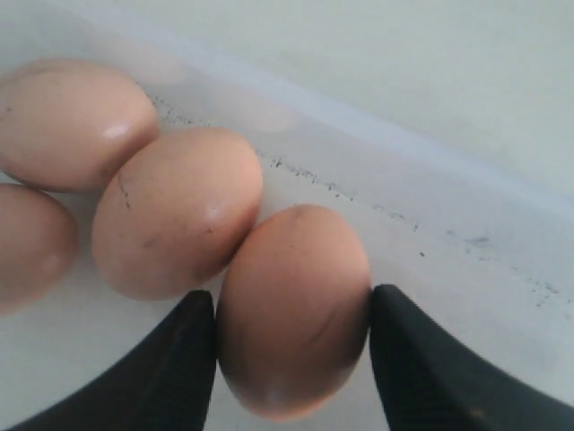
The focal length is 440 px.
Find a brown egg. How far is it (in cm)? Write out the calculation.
Pixel: (293, 305)
Edges: (218, 307), (367, 318)
Span in the image = sqrt((367 - 218)^2 + (318 - 307)^2) = 149 px
Real span: about 3.7 cm
Distance = focal length * real span / span in the image = 440 * 3.7 / 149 = 10.9 cm
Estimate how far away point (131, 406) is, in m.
0.068
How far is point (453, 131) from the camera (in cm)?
16.0
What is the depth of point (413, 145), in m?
0.160
